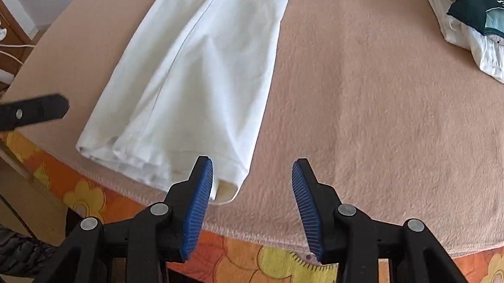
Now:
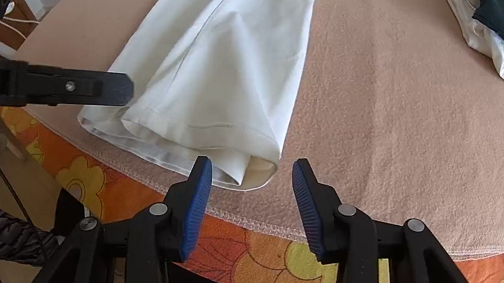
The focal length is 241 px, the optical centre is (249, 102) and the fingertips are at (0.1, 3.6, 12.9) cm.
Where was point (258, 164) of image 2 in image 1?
[226, 183]
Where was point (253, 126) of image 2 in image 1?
[218, 151]
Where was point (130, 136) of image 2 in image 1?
[121, 161]
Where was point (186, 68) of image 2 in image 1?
[163, 99]
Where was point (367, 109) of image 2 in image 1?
[332, 121]
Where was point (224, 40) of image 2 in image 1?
[196, 66]
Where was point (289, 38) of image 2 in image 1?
[256, 58]
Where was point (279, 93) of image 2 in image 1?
[245, 116]
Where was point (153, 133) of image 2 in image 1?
[139, 159]
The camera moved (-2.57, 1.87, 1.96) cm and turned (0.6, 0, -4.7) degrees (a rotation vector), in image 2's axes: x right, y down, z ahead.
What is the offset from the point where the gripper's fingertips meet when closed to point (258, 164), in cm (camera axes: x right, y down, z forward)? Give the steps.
Match in image 1: (226, 183)
Lens distortion: small
Corrected for the turn = (226, 183) rotated by (-0.6, 0, 4.7) degrees = (219, 184)
Disparity in x = 219 - 258 = -39 px
Pixels from centre = 219 - 249 = -30 px
Depth = (focal length * move right - pixels from centre * move ahead) / disparity = (241 * (-2.57) - (-30) * 1.96) / (-39) = (-619.37 - (-58.8)) / (-39) = -560.57 / (-39) = 14.4 cm
Right of the camera = (x - centre x) * depth / focal length = (258 - 249) * 14.4 / 241 = 0.5 cm
Down from the camera = (y - centre y) * depth / focal length = (164 - 102) * 14.4 / 241 = 3.7 cm
From the fingertips = (right, down, depth) - fingertips = (0.5, 3.7, 14.4) - (0.1, 3.6, 12.9) = (0.4, 0.1, 1.5) cm
Would closing now pinch that exact spot? maybe
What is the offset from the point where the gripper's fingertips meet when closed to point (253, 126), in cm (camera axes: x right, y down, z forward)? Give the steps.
Match in image 1: (218, 151)
Lens distortion: small
Corrected for the turn = (218, 151) rotated by (-0.6, 0, 4.7) degrees = (214, 151)
Disparity in x = 214 - 253 = -39 px
Pixels from centre = 214 - 249 = -35 px
Depth = (focal length * move right - pixels from centre * move ahead) / disparity = (241 * (-2.57) - (-35) * 1.96) / (-39) = (-619.37 - (-68.6)) / (-39) = -550.77 / (-39) = 14.1 cm
Right of the camera = (x - centre x) * depth / focal length = (253 - 249) * 14.1 / 241 = 0.2 cm
Down from the camera = (y - centre y) * depth / focal length = (126 - 102) * 14.1 / 241 = 1.4 cm
From the fingertips = (right, down, depth) - fingertips = (0.2, 1.4, 14.1) - (0.1, 3.6, 12.9) = (0.1, -2.2, 1.2) cm
Would closing now pinch that exact spot? no
